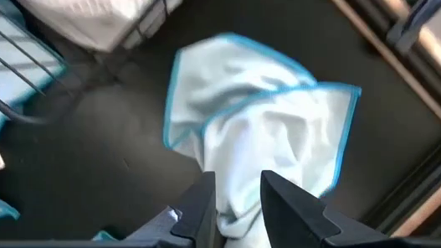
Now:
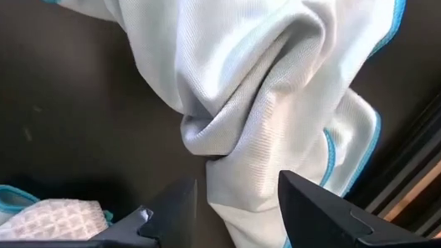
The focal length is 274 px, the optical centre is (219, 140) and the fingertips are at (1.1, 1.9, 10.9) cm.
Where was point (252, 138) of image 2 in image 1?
[256, 232]
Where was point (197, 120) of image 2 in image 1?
[226, 215]
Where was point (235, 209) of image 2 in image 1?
out of view
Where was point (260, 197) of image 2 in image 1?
out of view
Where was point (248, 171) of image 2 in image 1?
out of view
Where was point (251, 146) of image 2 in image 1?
[255, 236]
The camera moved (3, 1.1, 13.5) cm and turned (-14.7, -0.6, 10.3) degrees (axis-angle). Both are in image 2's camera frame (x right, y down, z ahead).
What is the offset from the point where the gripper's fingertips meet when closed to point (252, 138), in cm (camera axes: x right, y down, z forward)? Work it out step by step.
Same point in image 1: (256, 232)
Lens distortion: small, but the shift is too small to rely on once the turn is undone
Depth ≈ 12.1 cm
Right of the camera = (x - centre x) * depth / focal length = (252 - 219) * 12.1 / 274 = 1.5 cm
Down from the camera = (y - centre y) * depth / focal length = (138 - 140) * 12.1 / 274 = -0.1 cm
From the fingertips = (right, down, depth) - fingertips = (1.5, -0.1, 12.1) - (1.1, 1.9, 10.9) = (0.4, -2.0, 1.2) cm
Between the fingers? no
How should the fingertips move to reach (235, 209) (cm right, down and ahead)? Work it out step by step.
Same point in image 1: out of view, so can't triangulate
Depth ≈ 17.6 cm
Right of the camera = (x - centre x) * depth / focal length = (235 - 219) * 17.6 / 274 = 1.0 cm
Down from the camera = (y - centre y) * depth / focal length = (209 - 140) * 17.6 / 274 = 4.4 cm
From the fingertips = (right, down, depth) - fingertips = (1.0, 4.4, 17.6) - (1.1, 1.9, 10.9) = (-0.1, 2.5, 6.7) cm
Between the fingers? no
